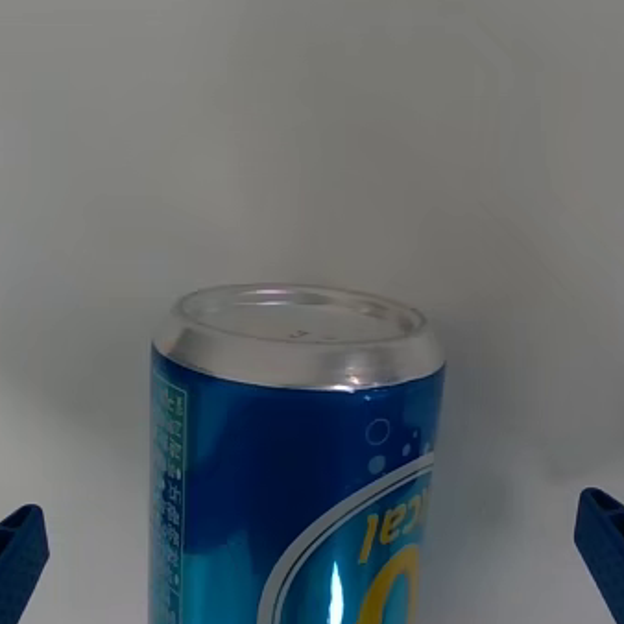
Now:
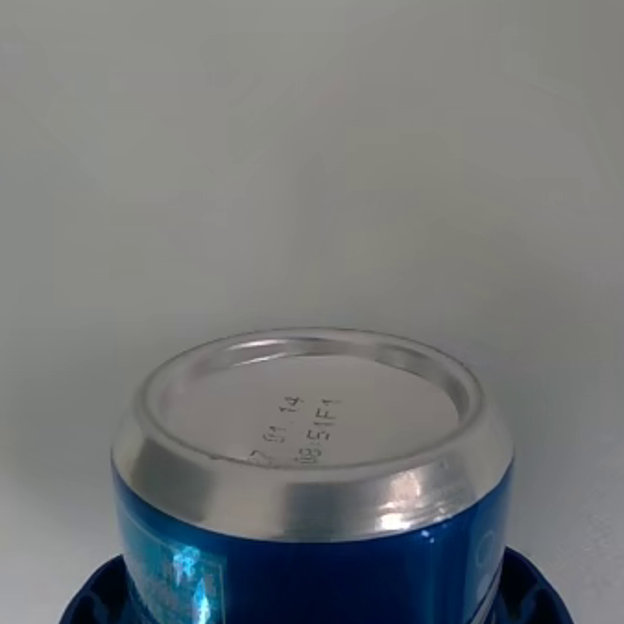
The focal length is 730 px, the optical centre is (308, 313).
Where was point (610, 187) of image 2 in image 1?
[533, 199]
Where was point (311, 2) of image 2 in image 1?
[281, 70]
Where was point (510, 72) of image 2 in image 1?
[442, 112]
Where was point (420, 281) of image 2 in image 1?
[384, 287]
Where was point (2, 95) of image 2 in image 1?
[52, 158]
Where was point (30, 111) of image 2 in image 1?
[73, 169]
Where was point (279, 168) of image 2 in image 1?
[266, 202]
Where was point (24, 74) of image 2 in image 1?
[68, 141]
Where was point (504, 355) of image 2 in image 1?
[460, 346]
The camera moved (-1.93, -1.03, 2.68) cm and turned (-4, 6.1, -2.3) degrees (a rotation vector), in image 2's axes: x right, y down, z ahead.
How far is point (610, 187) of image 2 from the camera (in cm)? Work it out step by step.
Same point in image 1: (533, 199)
Lens distortion: small
With the camera's turn undone = (533, 199) rotated by (4, -6.1, 2.3) degrees = (458, 157)
Shift in x = 458 - 610 = -152 px
Pixels from centre = 458 - 308 = 150 px
Depth = (focal length * move right - pixels from centre * move ahead) / shift = (730 * (-1.93) - 150 * 2.68) / (-152) = (-1408.9 - 402) / (-152) = -1810.9 / (-152) = 11.9 cm
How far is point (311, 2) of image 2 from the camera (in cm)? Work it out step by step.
Same point in image 1: (281, 70)
Lens distortion: small
With the camera's turn undone = (281, 70) rotated by (4, -6.1, 2.3) degrees = (212, 7)
Shift in x = 212 - 311 = -99 px
Pixels from centre = 212 - 308 = -96 px
Depth = (focal length * move right - pixels from centre * move ahead) / shift = (730 * (-1.93) - (-96) * 2.68) / (-99) = (-1408.9 - (-257.28)) / (-99) = -1151.62 / (-99) = 11.6 cm
